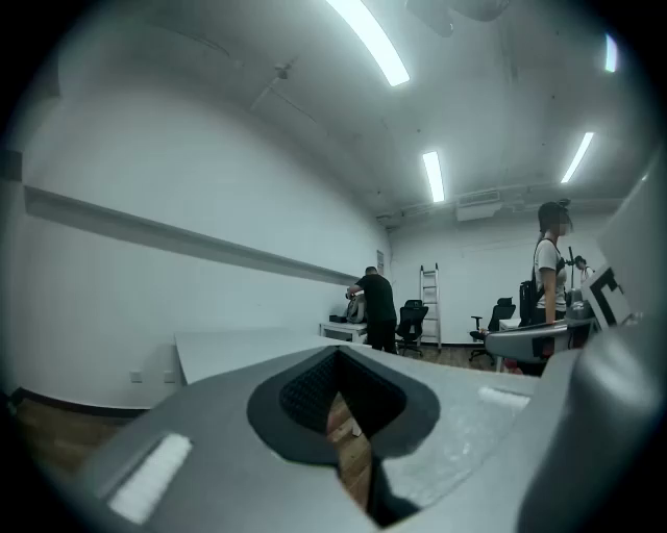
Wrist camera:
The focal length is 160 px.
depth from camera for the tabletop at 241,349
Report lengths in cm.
75 centimetres
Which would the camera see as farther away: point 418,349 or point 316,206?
Point 418,349
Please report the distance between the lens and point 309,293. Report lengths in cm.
185 centimetres
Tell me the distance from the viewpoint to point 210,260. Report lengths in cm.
106 centimetres
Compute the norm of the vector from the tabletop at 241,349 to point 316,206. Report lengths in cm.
174 centimetres
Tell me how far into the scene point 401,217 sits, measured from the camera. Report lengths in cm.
332 centimetres
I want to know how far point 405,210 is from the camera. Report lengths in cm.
309 centimetres
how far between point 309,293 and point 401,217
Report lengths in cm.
276 centimetres
